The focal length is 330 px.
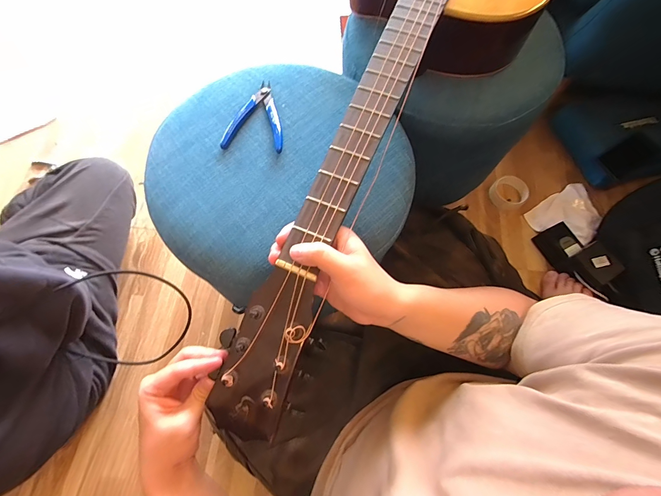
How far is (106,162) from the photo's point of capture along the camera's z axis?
0.700 meters

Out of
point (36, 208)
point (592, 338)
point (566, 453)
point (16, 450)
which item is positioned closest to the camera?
point (566, 453)

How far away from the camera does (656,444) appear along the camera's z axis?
201 millimetres

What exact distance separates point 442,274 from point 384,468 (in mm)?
306

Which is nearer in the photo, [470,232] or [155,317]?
[470,232]

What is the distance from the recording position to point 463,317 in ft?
1.261

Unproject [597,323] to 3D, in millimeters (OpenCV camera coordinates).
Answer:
(266, 75, 327)

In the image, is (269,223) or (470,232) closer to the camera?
(269,223)

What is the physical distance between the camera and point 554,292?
0.695m

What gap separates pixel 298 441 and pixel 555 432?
35.9cm

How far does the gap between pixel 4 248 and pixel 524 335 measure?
0.766 m

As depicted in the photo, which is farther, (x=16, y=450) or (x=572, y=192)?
(x=572, y=192)

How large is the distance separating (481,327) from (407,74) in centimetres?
30.6

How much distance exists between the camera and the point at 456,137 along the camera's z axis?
19.89 inches

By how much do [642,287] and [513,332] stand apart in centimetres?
41.5

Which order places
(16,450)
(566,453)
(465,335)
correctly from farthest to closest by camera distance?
(16,450) → (465,335) → (566,453)

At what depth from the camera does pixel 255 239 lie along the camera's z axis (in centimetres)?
38.2

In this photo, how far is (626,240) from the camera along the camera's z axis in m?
0.644

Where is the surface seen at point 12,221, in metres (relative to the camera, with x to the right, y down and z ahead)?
(-0.599, -0.050, 0.613)

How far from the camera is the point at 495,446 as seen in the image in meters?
0.271

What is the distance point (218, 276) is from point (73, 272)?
40.5 centimetres

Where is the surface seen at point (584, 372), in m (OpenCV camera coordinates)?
(0.212, 0.103, 0.273)

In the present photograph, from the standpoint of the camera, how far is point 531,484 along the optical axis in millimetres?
230
